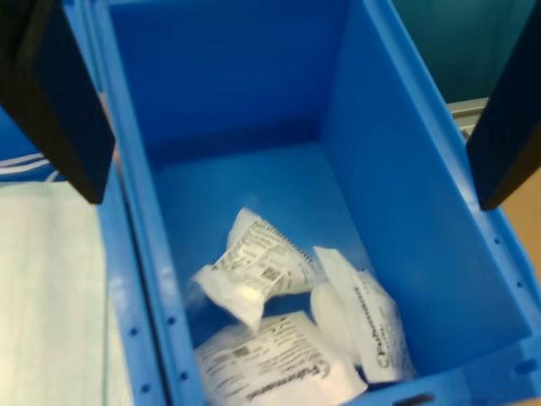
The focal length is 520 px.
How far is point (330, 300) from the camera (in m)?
0.272
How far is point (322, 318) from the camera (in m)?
0.275
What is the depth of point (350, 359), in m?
0.247
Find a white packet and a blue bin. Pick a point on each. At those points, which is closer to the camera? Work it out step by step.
White packet: pixel (370, 309), depth ≈ 26.1 cm
Blue bin: pixel (299, 112), depth ≈ 36.5 cm
Depths: 26.1 < 36.5
Closer to the camera: white packet
